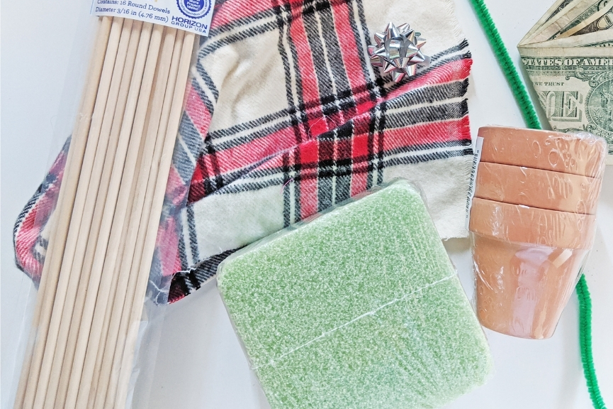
**real length of the terracotta pot at (x=537, y=188)?
[A] 6.1 cm
[B] 10.4 cm**
A

**Jaw opening for the silver gift bow at (x=398, y=52)?
[A] 5.6 cm
[B] 2.0 cm
[C] 3.4 cm**
C

**How far from the camera would you say the terracotta pot at (x=537, y=188) is?
[A] 88.1 cm
[B] 52.7 cm
[C] 31.5 cm**
C

**Tell me the distance from the viewpoint to the silver gift bow at (x=398, y=52).
[A] 35.8 cm
[B] 57.0 cm**
A

**how far between the terracotta pot at (x=537, y=188) and the silver gift bow at (x=398, y=52)
[A] 19.3 cm
[B] 34.0 cm
[C] 60.1 cm
[D] 10.9 cm**
D

